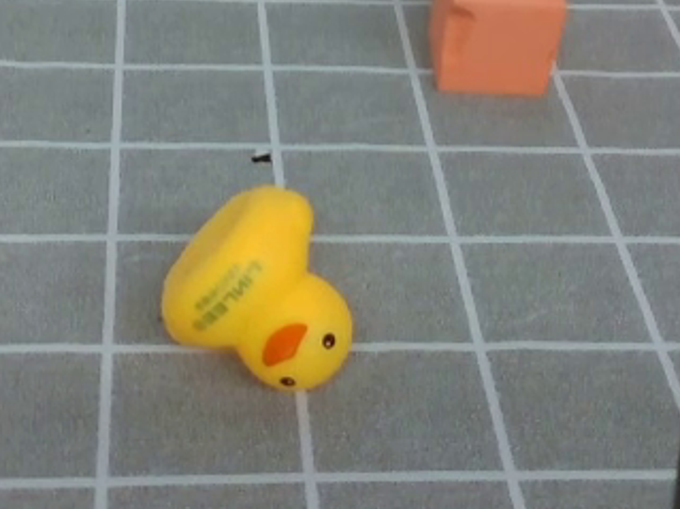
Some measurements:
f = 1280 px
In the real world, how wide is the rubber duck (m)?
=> I'd say 0.043 m.
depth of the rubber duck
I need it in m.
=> Somewhere near 0.298 m.
